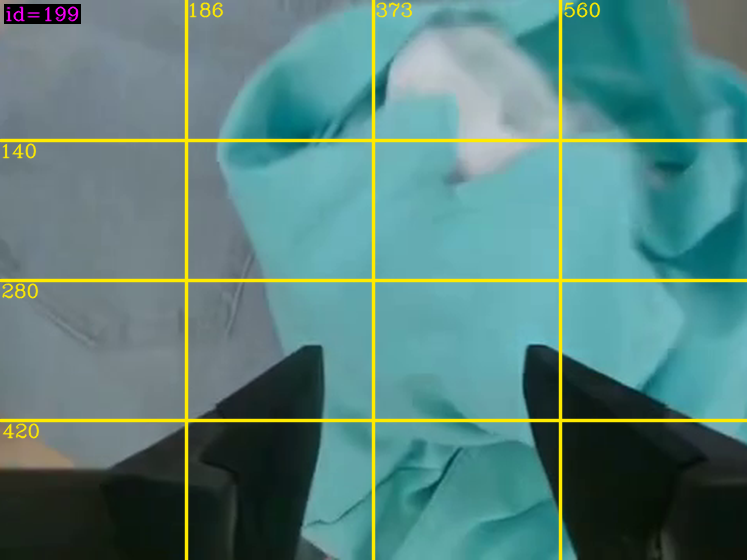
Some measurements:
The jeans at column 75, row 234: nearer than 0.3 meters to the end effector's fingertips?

Yes.

